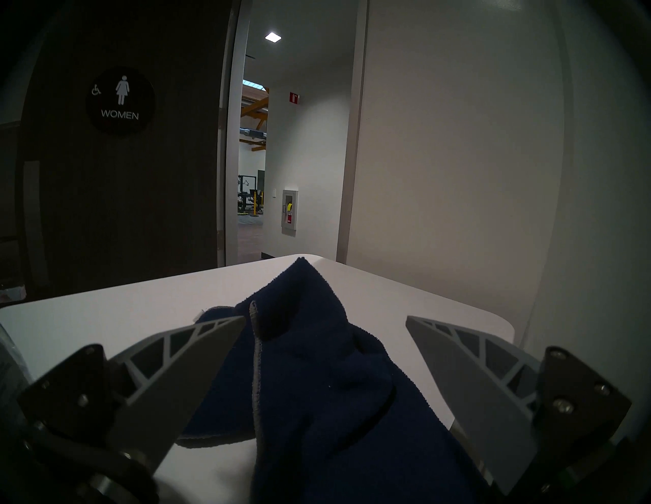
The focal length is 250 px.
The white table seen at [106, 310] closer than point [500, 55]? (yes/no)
yes

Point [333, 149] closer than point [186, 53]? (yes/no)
no

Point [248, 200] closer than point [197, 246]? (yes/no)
no

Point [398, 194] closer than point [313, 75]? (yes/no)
yes

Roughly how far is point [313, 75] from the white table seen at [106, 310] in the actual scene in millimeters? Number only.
3184

